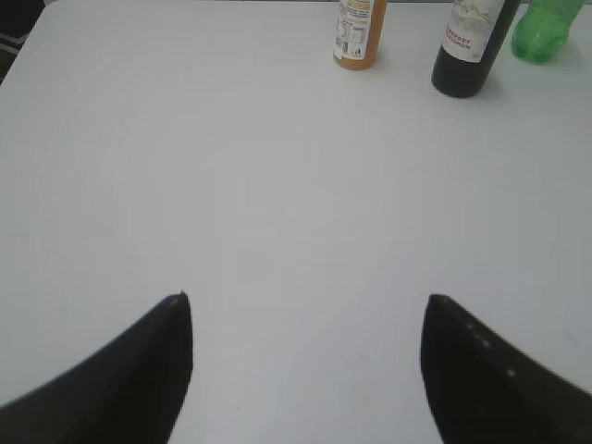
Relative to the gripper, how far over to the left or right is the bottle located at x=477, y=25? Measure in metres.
0.170 meters to the right
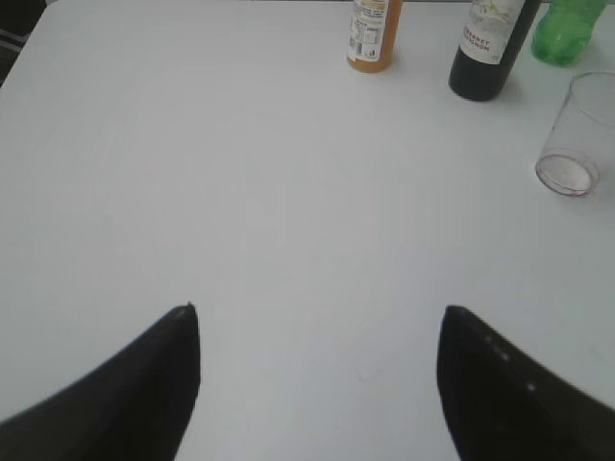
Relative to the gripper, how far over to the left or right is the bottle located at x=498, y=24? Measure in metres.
0.171 meters to the right
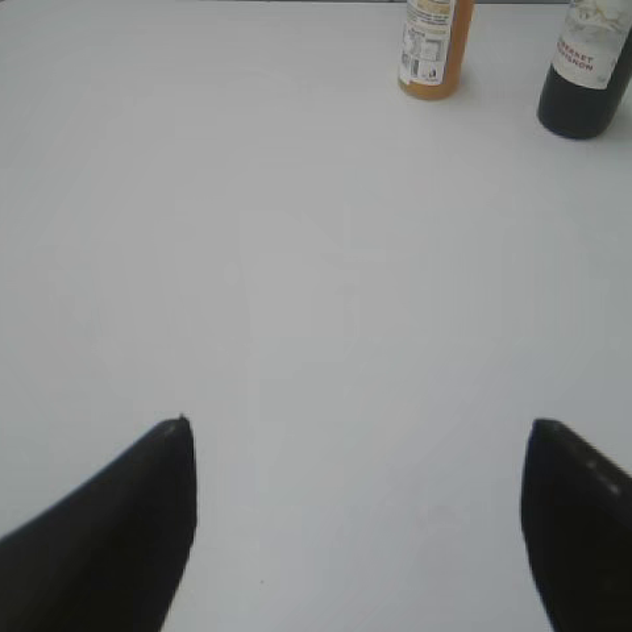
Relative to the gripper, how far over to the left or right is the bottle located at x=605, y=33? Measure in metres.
0.171 meters to the right
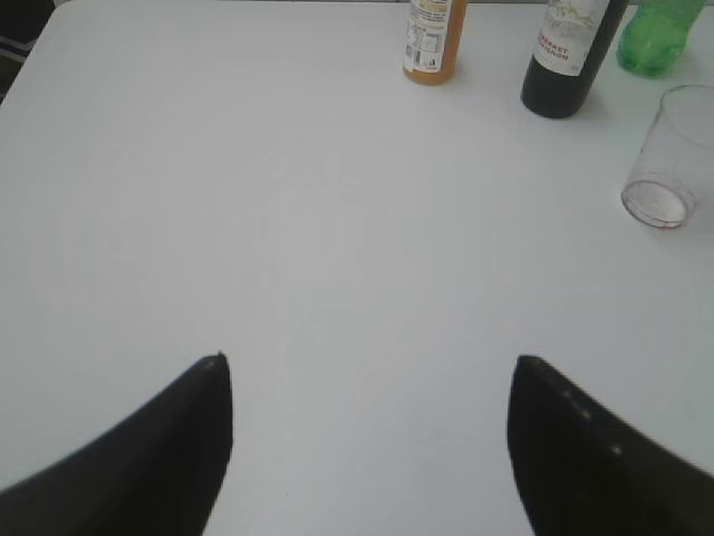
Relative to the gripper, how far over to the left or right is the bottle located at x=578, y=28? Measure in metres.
0.171 meters to the right
